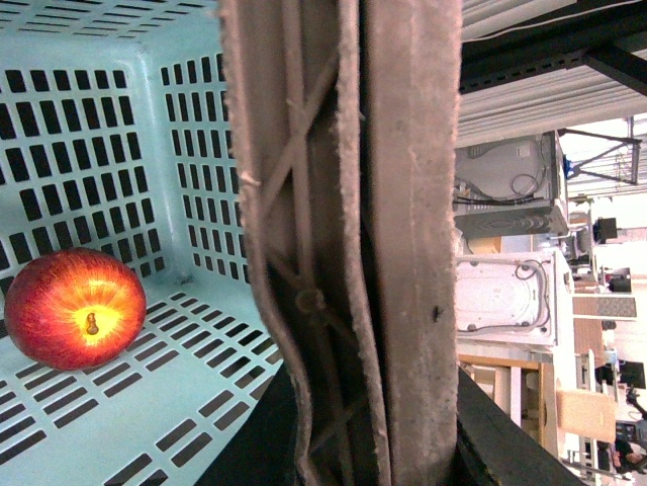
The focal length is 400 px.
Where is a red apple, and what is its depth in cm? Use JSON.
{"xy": [75, 306], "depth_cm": 23.8}
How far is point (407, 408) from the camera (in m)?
0.07
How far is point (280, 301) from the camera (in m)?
0.08
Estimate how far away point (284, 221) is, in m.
0.08
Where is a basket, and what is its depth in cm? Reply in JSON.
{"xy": [117, 166], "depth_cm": 31.4}
